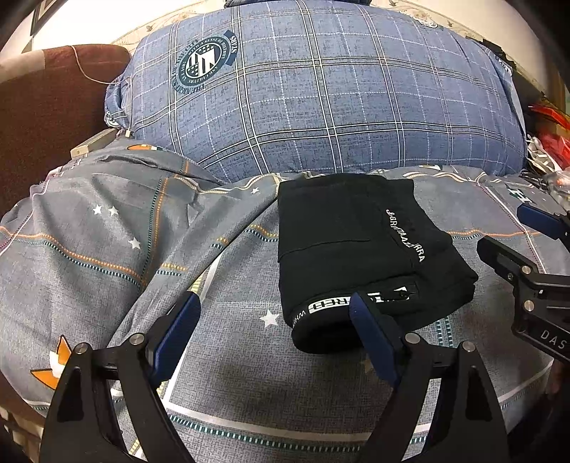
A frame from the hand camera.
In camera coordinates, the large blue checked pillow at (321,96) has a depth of 35.8 cm.
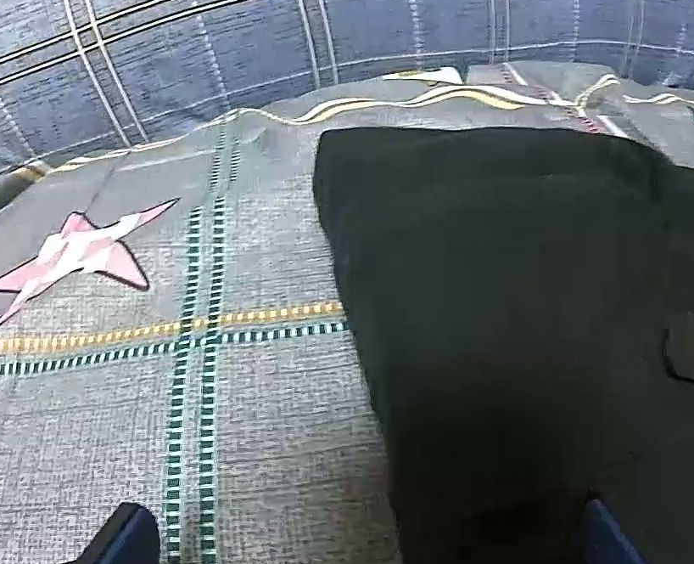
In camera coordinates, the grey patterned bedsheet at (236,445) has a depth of 14.9 cm.
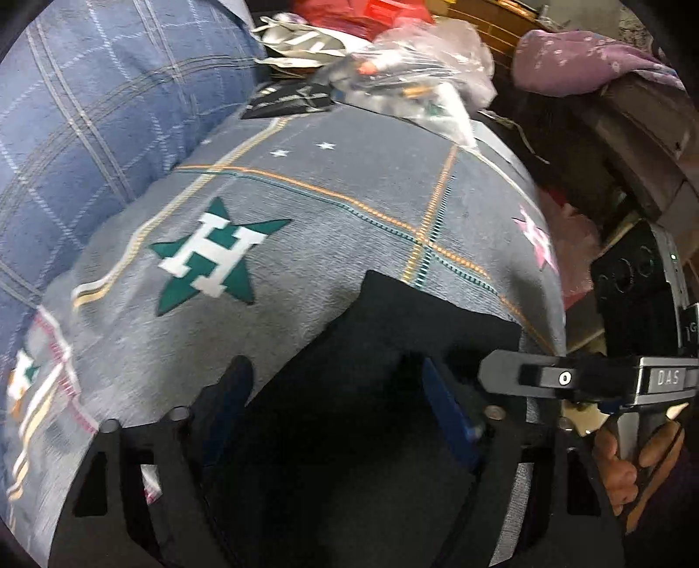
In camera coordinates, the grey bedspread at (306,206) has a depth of 19.8 cm.
